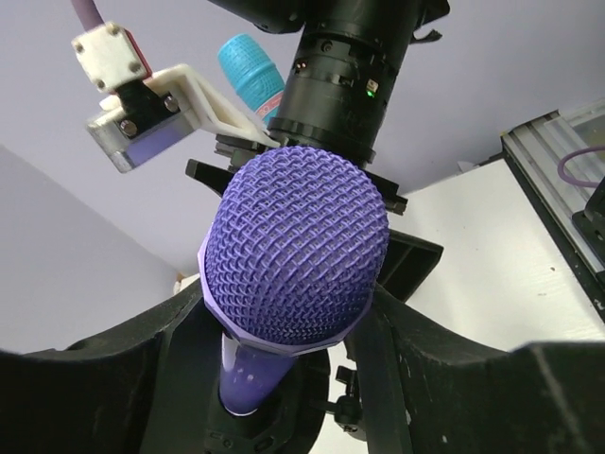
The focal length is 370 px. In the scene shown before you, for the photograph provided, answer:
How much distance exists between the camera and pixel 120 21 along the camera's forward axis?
487 mm

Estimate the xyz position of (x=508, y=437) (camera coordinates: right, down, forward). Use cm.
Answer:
(2.3, 2.3, 4.1)

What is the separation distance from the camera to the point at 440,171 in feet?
2.280

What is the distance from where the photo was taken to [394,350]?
0.257ft

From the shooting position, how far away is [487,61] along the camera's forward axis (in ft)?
1.789

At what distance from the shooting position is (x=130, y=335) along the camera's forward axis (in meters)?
0.082

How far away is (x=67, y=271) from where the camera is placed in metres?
0.646

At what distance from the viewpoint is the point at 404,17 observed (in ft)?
0.594

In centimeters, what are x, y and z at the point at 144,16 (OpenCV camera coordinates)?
(-21.3, -28.4, 48.4)

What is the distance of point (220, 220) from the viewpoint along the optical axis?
0.302 feet

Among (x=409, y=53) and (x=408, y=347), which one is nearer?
(x=408, y=347)

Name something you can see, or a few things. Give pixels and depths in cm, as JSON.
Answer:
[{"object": "teal microphone", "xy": [250, 71], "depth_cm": 33.2}]

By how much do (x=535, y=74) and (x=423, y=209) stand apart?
10.39 inches

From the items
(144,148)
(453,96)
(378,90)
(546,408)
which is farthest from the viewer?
(453,96)

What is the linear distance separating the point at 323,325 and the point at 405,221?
57.3 centimetres

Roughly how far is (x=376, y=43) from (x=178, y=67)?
0.094 meters

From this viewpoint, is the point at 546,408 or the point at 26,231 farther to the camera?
the point at 26,231
